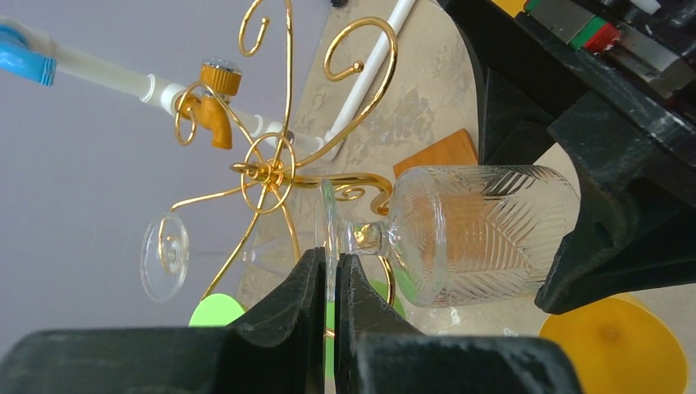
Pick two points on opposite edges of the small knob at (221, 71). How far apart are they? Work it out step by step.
Physical span ≈ 3.1 cm
Edge pixels: (215, 91), (225, 60)
Span in the image = sqrt((225 - 215)^2 + (91 - 60)^2) = 33 px
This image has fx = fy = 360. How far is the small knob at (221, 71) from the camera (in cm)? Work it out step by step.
Distance = focal length * physical span / span in the image = 360 * 3.1 / 33 = 33.8 cm
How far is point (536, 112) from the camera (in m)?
0.179
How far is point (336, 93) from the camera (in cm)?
67.0
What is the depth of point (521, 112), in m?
0.177
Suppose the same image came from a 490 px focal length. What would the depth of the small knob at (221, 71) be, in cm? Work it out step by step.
Distance = focal length * physical span / span in the image = 490 * 3.1 / 33 = 46.0 cm
